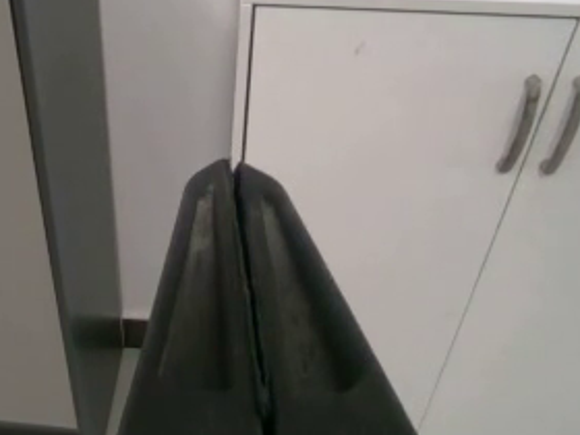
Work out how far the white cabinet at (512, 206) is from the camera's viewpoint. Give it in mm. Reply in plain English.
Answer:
By my estimate, the white cabinet at (512, 206) is 666mm from the camera.
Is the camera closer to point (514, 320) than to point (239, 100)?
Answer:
no
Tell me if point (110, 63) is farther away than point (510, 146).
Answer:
yes
